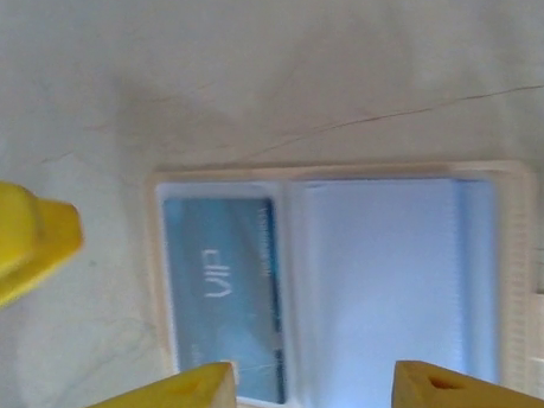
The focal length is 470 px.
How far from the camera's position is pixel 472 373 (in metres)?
0.142

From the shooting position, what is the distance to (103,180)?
0.785ft

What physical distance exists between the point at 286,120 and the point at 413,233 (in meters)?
0.064

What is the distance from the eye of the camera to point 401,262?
151 mm

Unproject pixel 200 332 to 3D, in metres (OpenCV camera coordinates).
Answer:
(-0.032, 0.058, 0.213)

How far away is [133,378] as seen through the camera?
0.251 meters

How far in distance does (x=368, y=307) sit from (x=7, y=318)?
25.7cm

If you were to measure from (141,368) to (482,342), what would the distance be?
175 mm

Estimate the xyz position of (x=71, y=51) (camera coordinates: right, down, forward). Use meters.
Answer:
(-0.099, -0.076, 0.238)

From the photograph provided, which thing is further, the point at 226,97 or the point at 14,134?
the point at 14,134

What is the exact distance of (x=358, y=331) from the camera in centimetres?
16.3

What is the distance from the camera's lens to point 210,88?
0.639 ft

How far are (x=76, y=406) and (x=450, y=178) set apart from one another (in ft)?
0.847

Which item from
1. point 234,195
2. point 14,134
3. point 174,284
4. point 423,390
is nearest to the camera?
point 423,390

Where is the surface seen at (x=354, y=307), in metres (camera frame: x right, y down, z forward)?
(0.029, 0.037, 0.162)

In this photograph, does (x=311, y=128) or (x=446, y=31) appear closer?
(x=446, y=31)

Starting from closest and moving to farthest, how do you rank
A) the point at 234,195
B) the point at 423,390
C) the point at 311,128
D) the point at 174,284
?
the point at 423,390
the point at 311,128
the point at 234,195
the point at 174,284

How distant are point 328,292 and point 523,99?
0.090 m

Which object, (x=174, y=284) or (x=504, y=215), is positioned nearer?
(x=504, y=215)

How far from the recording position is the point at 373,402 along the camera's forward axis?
164mm

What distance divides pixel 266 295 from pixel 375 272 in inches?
1.94

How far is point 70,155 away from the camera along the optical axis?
9.89 inches

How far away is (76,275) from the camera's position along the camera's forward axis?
0.264 m
